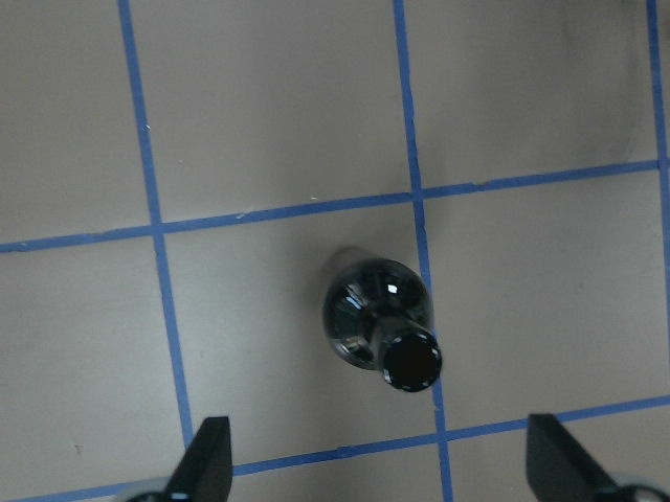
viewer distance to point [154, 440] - 0.450 m
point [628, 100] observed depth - 0.454 m
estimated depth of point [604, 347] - 0.473 m
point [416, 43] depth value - 0.436 m
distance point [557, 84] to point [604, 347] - 0.257 m
